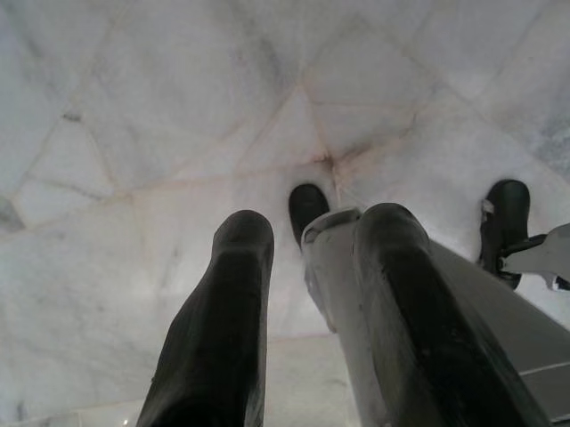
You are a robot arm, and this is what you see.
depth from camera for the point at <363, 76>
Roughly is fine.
I'd say 22 in.
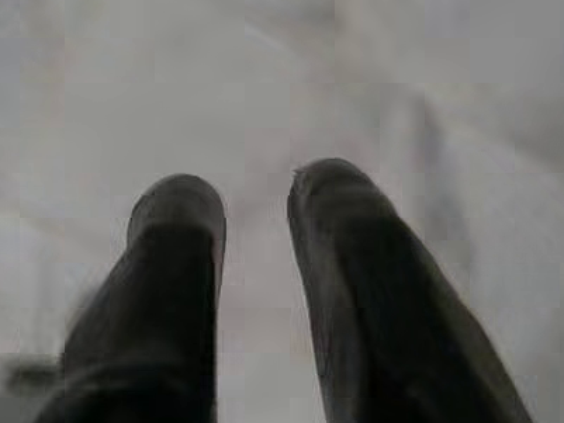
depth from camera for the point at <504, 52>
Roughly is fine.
I'd say 33 in.
